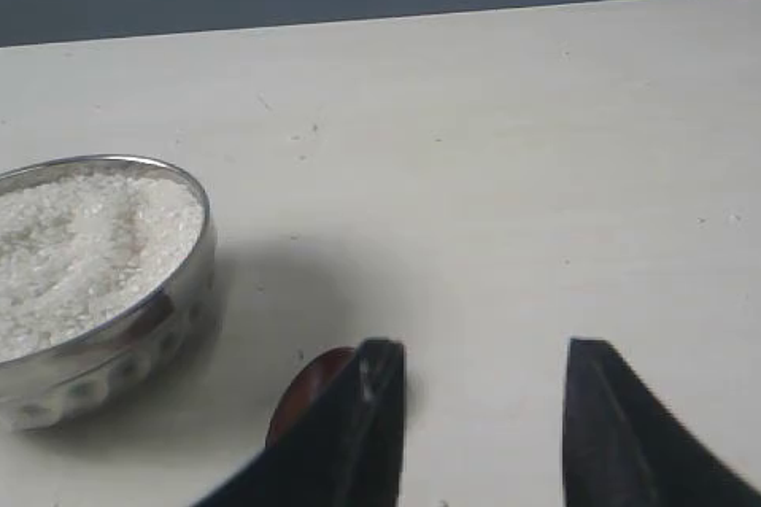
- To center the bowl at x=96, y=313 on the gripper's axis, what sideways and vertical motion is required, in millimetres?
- 151mm left, 82mm down.
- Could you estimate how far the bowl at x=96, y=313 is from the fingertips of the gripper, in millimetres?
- Approximately 241mm.
